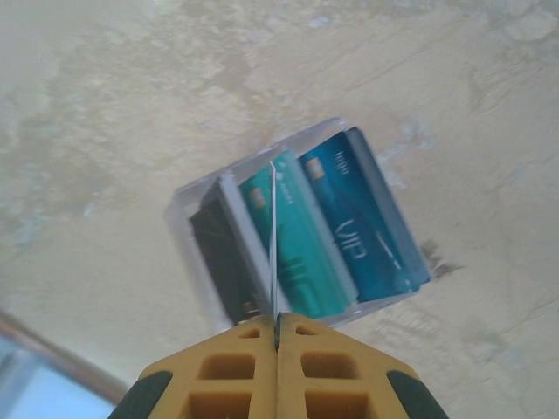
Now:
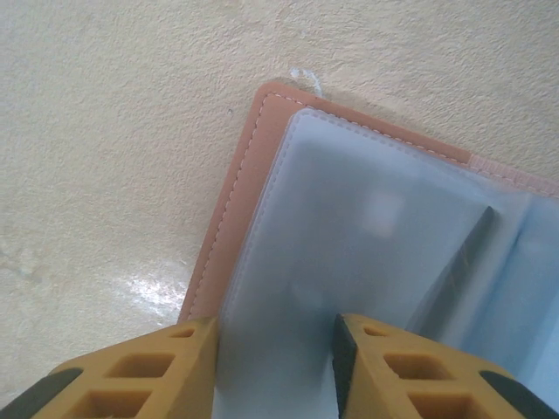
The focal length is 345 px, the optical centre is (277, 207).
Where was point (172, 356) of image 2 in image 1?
on the gripper
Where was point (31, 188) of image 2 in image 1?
out of view
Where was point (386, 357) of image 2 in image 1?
on the gripper
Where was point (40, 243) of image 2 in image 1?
out of view
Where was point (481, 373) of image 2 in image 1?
on the gripper
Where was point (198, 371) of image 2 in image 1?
on the gripper
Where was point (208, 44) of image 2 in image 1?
out of view
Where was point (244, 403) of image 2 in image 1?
out of view
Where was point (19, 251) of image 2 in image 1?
out of view
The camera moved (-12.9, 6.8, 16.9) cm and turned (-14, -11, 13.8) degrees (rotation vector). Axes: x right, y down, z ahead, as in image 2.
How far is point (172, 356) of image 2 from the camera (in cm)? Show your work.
Same point in image 1: it moves with the camera, so can't triangulate
Depth by eye: about 7.0 cm
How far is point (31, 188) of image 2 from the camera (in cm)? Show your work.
Same point in image 1: out of view, so can't triangulate
Depth by eye: about 10.7 cm
